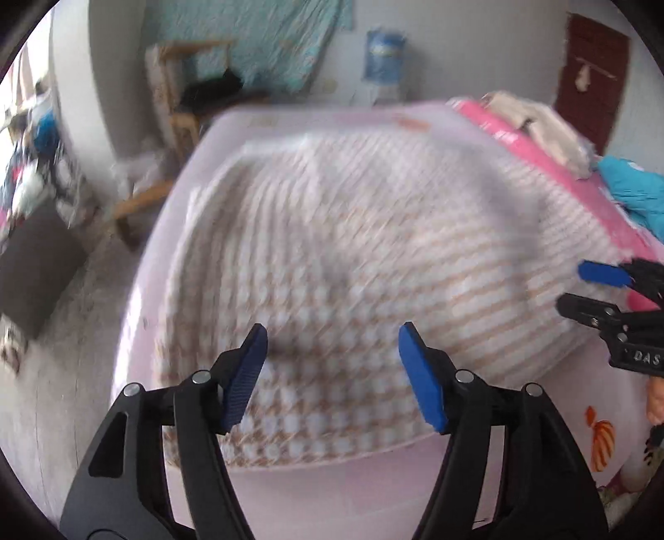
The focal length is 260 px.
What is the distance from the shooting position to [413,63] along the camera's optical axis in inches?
53.45

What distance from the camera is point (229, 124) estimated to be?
0.44 m

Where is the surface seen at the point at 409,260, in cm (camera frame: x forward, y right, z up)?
(17.4, 5.4, 0.3)

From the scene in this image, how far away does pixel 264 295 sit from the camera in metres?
0.16

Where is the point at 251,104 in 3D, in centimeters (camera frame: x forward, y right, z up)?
(92.5, -36.0, 70.6)

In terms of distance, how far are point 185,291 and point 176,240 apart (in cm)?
10.4

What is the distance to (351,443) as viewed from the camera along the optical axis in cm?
11.4

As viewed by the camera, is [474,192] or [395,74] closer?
[474,192]

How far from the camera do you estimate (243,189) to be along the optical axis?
227 mm

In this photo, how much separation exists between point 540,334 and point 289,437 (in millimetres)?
181

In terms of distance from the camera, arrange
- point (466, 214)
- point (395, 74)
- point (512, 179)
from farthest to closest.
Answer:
point (395, 74) > point (512, 179) > point (466, 214)

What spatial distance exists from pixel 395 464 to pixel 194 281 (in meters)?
0.18

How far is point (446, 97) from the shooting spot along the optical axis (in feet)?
5.24

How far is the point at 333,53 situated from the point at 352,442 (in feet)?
6.20

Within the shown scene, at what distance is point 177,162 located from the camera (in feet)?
3.94

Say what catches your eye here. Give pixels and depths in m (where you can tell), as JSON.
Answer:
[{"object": "fuzzy orange-and-white houndstooth garment", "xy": [364, 256], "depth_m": 0.178}, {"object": "pale pink bedsheet", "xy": [352, 490]}]

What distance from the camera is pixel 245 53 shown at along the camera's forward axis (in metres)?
1.12

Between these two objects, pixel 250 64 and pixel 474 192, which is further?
pixel 250 64
